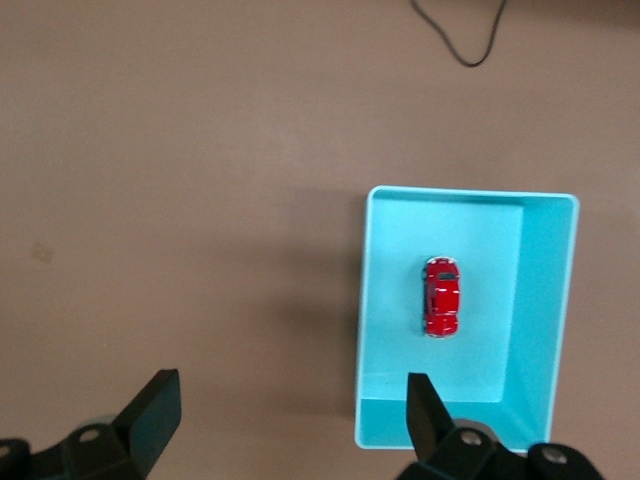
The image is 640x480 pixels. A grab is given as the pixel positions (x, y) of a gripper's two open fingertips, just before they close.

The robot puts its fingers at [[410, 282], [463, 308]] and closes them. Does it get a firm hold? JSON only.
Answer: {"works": true}

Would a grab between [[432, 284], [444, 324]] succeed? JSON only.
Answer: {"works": false, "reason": "too_narrow"}

